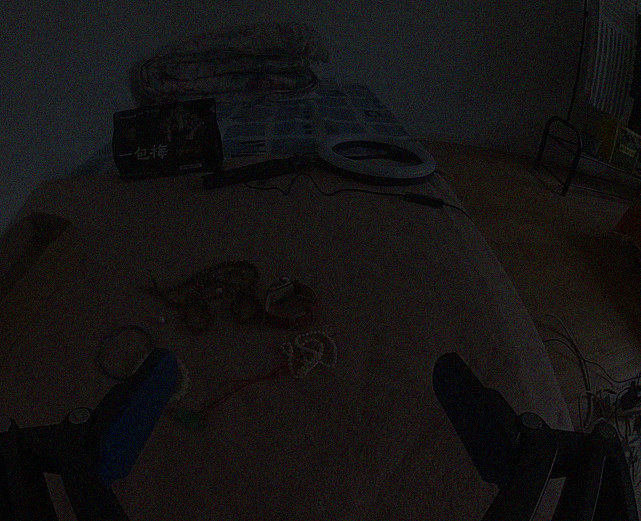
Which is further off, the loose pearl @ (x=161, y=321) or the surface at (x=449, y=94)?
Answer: surface at (x=449, y=94)
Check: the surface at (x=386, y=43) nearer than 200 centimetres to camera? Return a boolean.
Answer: True
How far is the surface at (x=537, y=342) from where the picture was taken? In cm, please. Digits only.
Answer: 31.7
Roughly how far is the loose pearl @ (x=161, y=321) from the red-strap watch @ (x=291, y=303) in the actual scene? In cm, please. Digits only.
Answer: 15.0
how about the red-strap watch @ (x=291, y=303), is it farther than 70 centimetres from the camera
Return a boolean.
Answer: False
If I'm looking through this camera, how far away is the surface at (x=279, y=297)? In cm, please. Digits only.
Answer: 34.9
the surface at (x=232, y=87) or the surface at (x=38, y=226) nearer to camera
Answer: surface at (x=38, y=226)
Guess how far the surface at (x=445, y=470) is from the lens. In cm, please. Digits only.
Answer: 21.3
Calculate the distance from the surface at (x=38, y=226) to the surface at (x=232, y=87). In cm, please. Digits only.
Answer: 90.1
